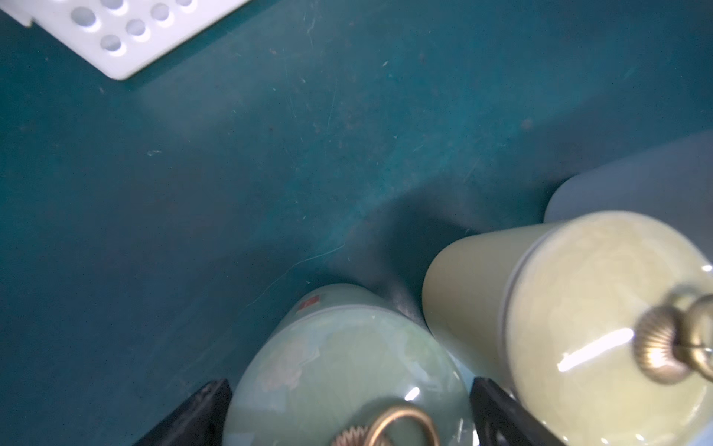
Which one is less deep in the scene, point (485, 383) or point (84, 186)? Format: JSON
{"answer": "point (485, 383)"}
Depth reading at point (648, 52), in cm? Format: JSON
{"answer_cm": 18.7}
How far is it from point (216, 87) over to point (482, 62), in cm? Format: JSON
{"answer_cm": 17.9}
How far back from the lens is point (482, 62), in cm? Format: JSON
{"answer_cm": 17.4}
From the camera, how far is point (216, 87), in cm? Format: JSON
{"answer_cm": 15.6}
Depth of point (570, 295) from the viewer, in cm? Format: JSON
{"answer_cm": 8.1}
